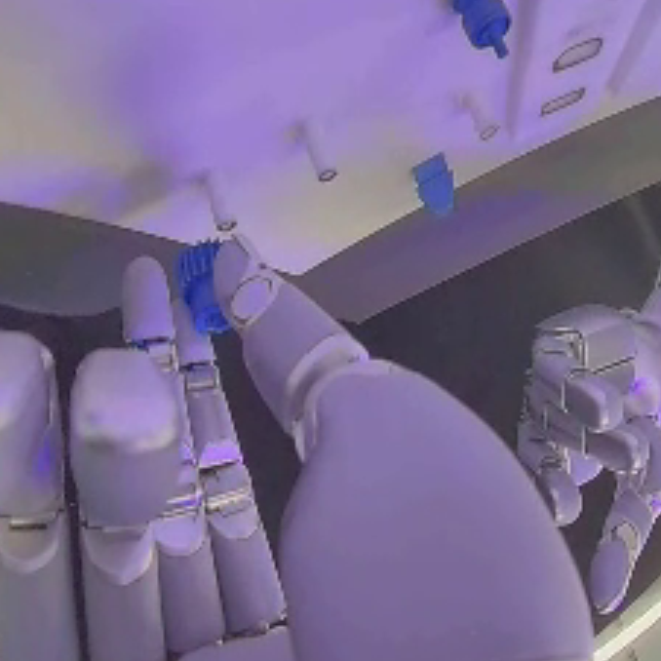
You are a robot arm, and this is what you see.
> Does the point at (305, 267) lie farther from the camera than the point at (212, 127)? Write 1 for yes and 0 for no.
1
> Does the point at (440, 77) lie farther from the camera than the point at (65, 121)? Write 1 for yes and 0 for no.
1
> Does the point at (48, 150) lie farther from the camera than the point at (589, 68)? Write 1 for yes and 0 for no.
0
> How far from the point at (589, 68) is the point at (48, 150)?
The distance of the point at (48, 150) from the point at (589, 68) is about 22.4 cm.
> Say the depth of the point at (504, 7).
The point at (504, 7) appears at a camera distance of 10.2 cm.
